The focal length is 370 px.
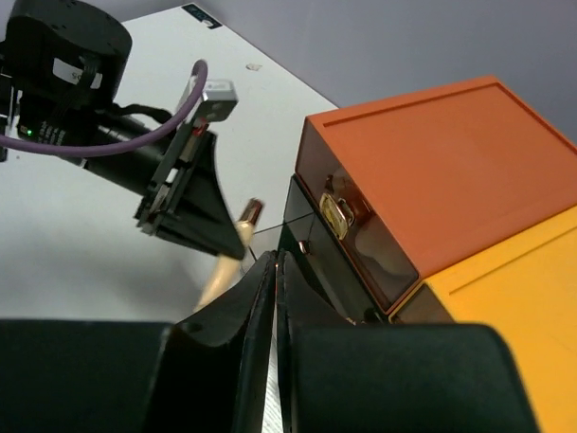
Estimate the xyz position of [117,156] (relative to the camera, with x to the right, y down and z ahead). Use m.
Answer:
(-0.138, -0.048, 0.300)

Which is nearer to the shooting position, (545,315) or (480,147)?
(545,315)

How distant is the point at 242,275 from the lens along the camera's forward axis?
471 millimetres

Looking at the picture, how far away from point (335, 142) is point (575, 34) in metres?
0.331

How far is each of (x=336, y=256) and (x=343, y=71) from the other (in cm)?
44.0

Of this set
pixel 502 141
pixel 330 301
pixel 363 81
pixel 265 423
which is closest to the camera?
pixel 265 423

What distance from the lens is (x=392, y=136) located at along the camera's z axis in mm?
316

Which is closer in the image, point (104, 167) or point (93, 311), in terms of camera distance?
point (104, 167)

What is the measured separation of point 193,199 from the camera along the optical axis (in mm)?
324

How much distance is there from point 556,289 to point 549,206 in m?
0.078

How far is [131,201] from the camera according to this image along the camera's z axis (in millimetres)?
516

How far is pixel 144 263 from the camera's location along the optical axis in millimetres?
466

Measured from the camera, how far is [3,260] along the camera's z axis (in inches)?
17.40

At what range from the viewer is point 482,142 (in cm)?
32.7

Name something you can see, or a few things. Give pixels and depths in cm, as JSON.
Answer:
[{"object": "small label", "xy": [64, 70], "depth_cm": 25.2}, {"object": "gold latch", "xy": [334, 215], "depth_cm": 30.6}]

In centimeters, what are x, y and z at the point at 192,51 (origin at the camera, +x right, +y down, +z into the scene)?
(-19.3, -33.2, 74.9)

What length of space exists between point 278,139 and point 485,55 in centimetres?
32.5

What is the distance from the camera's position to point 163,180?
0.297 metres
